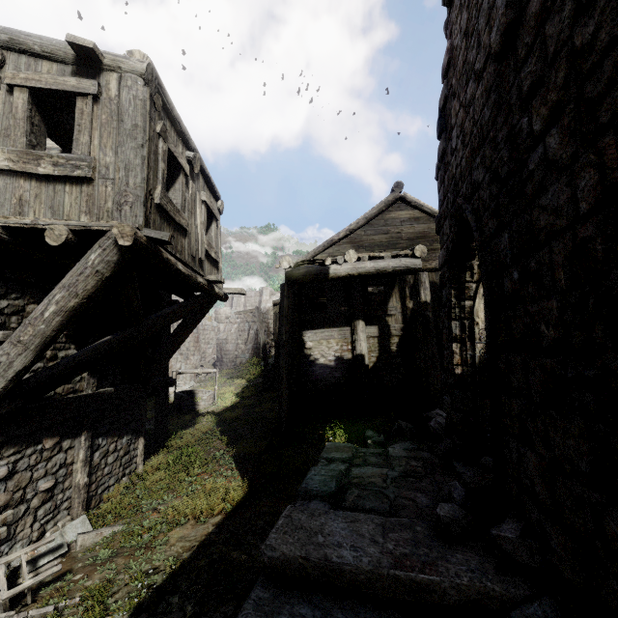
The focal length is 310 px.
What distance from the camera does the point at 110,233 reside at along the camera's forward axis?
170 inches

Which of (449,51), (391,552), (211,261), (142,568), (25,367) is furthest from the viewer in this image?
(211,261)

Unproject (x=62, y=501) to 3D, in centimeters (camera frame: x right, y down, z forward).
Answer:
(-460, 359, 576)

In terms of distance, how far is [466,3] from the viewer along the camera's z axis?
438cm

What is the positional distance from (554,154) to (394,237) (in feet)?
35.0

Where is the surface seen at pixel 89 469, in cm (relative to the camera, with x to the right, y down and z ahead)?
(-452, 330, 635)

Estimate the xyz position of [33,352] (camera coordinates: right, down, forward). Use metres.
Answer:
(-3.71, 0.59, 4.16)

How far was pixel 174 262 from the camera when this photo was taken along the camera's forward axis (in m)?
5.53

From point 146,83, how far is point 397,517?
22.7 ft

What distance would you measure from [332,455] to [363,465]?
0.63m

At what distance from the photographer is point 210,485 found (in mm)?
6676

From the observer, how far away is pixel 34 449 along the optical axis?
204 inches

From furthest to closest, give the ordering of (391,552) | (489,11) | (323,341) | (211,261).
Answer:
(323,341) → (211,261) → (489,11) → (391,552)

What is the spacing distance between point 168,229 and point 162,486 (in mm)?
5718

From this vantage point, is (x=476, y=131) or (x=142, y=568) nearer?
(x=476, y=131)

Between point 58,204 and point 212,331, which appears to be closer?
point 58,204

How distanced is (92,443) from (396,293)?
10.5 m

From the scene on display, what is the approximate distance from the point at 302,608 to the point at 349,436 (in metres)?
6.37

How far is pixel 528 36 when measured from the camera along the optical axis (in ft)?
8.51

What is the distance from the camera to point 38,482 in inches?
207

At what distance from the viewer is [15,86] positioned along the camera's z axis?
4.56 m

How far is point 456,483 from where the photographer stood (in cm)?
373

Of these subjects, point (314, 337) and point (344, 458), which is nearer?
point (344, 458)
